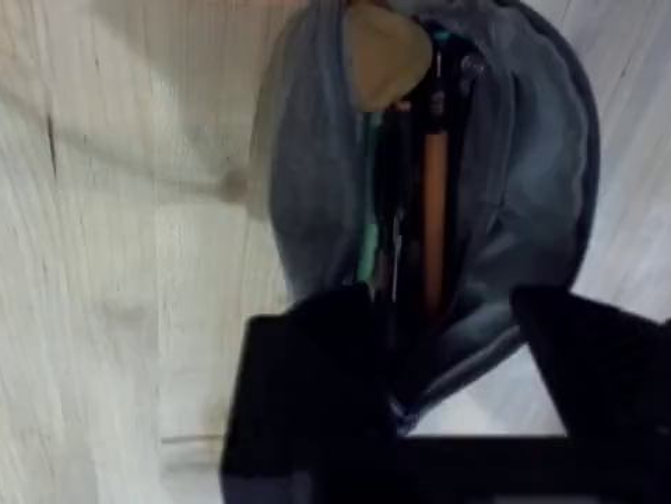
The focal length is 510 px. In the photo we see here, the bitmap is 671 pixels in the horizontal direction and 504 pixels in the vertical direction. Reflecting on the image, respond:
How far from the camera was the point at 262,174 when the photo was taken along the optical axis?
10.15 inches

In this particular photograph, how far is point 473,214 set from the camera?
232 mm

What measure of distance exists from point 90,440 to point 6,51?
0.249 metres

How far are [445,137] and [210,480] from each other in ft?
1.018

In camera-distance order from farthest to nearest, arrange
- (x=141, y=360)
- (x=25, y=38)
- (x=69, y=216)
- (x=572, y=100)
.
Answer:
(x=141, y=360)
(x=69, y=216)
(x=25, y=38)
(x=572, y=100)

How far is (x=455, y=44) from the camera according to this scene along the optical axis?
21.4cm

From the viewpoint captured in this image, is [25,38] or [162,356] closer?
[25,38]

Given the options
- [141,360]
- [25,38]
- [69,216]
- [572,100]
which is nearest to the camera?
[572,100]

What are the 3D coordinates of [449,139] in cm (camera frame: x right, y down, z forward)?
(4.9, -4.8, 22.0)

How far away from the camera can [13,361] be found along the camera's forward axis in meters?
0.296

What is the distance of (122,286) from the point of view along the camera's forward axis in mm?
280

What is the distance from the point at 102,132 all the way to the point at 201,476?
267 mm

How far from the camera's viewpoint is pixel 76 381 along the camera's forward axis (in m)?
0.311

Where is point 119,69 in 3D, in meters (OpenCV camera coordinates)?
(-0.094, -0.080, 0.221)

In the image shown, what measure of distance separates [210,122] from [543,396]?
31.6 cm

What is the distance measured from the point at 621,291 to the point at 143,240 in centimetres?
30.4

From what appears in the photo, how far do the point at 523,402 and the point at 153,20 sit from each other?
0.354 m

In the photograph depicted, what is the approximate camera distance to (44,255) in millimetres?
263

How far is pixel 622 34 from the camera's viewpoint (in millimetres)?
249

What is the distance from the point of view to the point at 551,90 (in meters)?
0.179

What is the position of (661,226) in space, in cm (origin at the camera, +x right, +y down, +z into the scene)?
(20.1, -1.6, 31.8)

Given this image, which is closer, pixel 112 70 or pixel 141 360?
pixel 112 70

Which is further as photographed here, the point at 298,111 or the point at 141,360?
the point at 141,360
